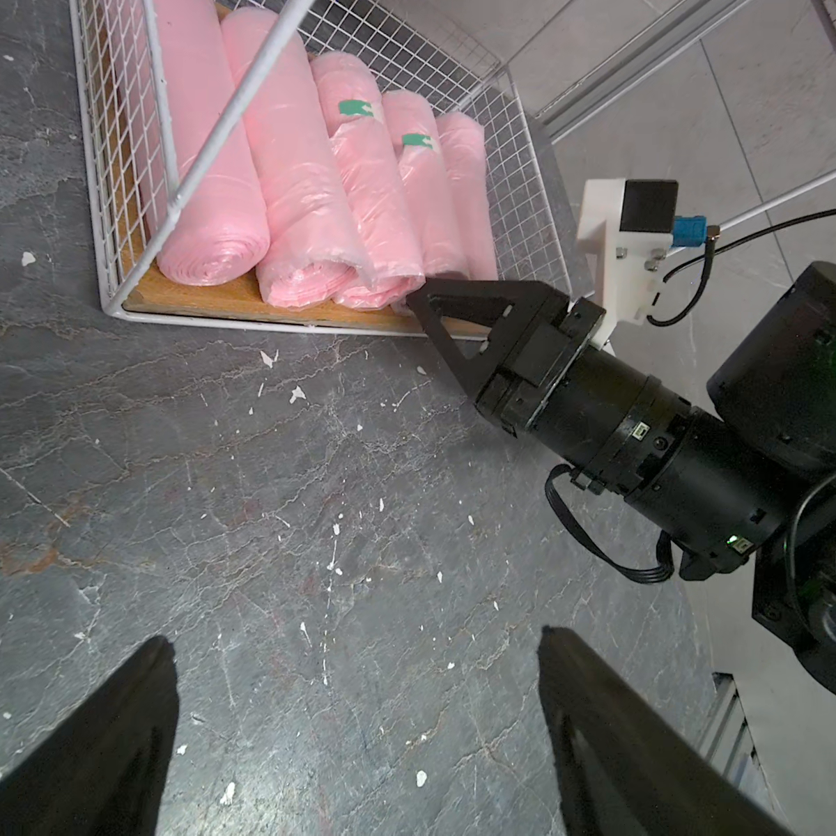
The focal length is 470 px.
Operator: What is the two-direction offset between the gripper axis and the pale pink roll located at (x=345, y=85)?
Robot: left by 0.8 cm and up by 11.8 cm
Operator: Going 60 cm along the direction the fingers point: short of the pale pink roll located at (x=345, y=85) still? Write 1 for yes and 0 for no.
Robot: 0
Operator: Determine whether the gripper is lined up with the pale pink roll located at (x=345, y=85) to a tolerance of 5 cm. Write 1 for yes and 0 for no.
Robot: 0
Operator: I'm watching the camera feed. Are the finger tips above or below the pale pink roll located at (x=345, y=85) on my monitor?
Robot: below
